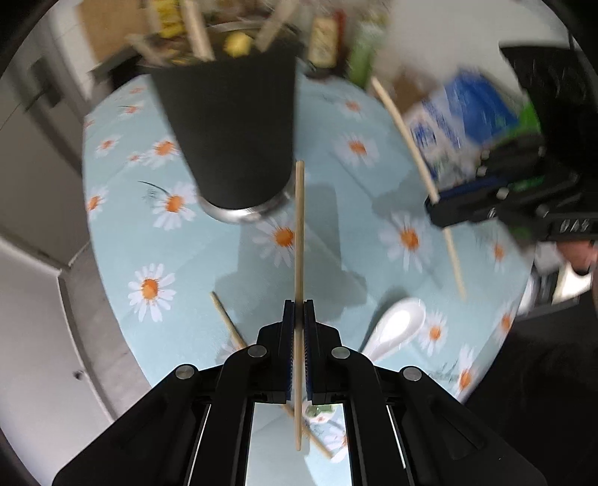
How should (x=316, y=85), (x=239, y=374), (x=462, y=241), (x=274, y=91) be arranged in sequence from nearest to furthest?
1. (x=239, y=374)
2. (x=274, y=91)
3. (x=462, y=241)
4. (x=316, y=85)

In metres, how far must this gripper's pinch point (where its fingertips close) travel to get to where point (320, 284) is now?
0.079

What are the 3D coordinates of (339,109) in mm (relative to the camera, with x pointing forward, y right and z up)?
(299, 59, 211)

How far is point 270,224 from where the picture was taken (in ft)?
0.738

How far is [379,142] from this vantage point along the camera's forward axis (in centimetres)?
27.7

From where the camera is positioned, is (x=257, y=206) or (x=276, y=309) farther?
(x=257, y=206)

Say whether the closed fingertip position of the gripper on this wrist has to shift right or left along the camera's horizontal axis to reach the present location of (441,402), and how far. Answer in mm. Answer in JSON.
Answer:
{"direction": "right", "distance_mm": 44}

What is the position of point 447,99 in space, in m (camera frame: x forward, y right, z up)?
(0.220, 0.205, 0.209)

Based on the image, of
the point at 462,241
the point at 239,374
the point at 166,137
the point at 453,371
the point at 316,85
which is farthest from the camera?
the point at 316,85

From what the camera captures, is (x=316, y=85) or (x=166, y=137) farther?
(x=316, y=85)

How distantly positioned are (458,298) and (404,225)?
10.3 centimetres

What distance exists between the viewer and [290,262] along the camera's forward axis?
21.3 cm

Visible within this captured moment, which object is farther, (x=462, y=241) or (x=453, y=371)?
(x=462, y=241)

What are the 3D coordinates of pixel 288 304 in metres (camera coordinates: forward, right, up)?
(0.116, -0.006, -0.028)

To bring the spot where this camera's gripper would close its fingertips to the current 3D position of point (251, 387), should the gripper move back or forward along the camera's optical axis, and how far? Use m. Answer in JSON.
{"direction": "back", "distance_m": 0.063}

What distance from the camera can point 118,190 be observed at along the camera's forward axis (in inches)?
9.24

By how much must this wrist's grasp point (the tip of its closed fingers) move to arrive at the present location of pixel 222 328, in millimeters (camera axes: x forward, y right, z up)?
(57, -68, -35)

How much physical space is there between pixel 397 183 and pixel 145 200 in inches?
12.07

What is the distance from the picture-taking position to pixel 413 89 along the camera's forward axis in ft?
0.815

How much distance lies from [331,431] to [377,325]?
108mm

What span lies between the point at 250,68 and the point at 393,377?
0.156 m

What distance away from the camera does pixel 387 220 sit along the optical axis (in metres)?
0.234

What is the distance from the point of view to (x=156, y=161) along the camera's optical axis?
25.2 cm

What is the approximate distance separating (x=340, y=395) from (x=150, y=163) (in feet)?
1.089

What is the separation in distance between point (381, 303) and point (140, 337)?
0.783 ft

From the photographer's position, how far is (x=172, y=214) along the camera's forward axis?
225mm

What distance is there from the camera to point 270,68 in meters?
0.098
